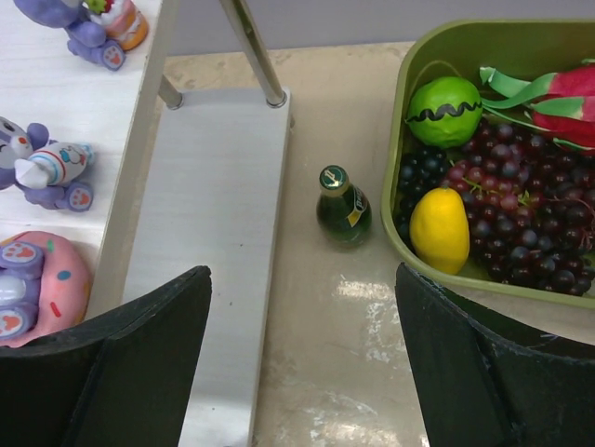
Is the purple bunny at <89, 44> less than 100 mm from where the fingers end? No.
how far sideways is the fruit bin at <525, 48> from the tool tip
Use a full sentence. The lateral shift required before the jaws line up with the fruit bin is 242 mm to the right.
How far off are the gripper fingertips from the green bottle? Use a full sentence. The distance from the fingertips to the green bottle is 247 mm.
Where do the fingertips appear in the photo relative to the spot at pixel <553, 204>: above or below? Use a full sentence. In the photo, the fingertips are below the spot at pixel <553, 204>.
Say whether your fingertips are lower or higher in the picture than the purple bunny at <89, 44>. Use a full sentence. In the picture, the fingertips appear lower than the purple bunny at <89, 44>.
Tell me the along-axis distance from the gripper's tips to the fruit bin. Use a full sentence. Moving straight along its axis, the tool tip reaches the level of the fruit bin after 321 mm.
